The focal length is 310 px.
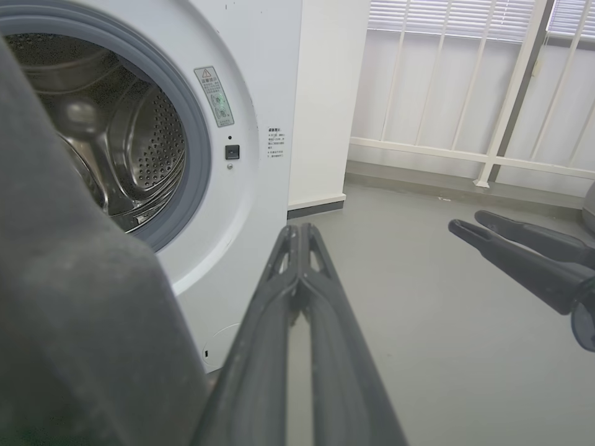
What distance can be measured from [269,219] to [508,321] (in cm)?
80.3

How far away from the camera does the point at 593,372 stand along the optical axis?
721 millimetres

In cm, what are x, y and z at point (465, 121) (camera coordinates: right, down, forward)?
(89.2, -54.4, 158.0)

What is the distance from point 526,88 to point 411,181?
0.712 meters

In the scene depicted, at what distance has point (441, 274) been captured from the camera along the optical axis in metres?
1.061

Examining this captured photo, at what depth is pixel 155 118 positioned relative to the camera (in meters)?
0.731

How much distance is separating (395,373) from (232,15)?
756mm

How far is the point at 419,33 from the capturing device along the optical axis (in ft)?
4.897

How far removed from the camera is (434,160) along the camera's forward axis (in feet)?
5.880

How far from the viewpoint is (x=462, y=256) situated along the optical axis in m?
1.168

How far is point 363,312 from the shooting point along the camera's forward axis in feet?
2.857

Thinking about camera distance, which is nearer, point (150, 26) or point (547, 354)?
point (150, 26)

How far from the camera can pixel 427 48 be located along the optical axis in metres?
1.507

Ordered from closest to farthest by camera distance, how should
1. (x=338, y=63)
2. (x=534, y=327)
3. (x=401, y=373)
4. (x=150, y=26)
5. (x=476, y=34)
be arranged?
(x=150, y=26)
(x=401, y=373)
(x=534, y=327)
(x=338, y=63)
(x=476, y=34)

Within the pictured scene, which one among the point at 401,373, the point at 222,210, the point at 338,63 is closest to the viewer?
the point at 222,210

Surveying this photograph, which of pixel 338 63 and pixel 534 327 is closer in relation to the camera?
pixel 534 327

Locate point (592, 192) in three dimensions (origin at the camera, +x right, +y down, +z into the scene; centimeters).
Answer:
(145.1, -14.7, 141.2)

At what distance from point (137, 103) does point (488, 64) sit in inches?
61.52

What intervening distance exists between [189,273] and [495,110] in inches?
65.62

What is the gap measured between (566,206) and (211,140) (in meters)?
1.798

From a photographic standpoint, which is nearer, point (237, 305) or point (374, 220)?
point (237, 305)

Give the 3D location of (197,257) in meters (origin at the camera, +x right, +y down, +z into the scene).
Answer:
(-0.167, 0.059, 0.514)

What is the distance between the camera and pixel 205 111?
422 mm
